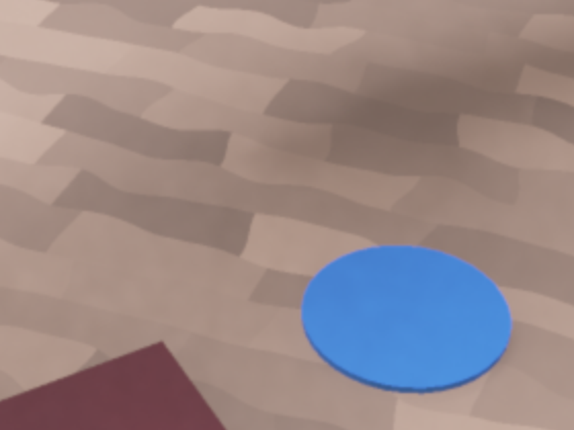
how far is it the surface at (351,340) to the coaster at pixel (406,318)
[m] Use a full sentence.
From the surface at (351,340) to the coaster at pixel (406,318) it is 0.031 m.

Looking at this photo, what's the depth of the surface at (339,295) in m? Use a full sentence.
The camera is separated from the surface at (339,295) by 0.668 m.

From where this photo was taken, how far away is the coaster at pixel (406,318) in m? Use a full sentence.
The range from the camera to the coaster at pixel (406,318) is 0.658 m.

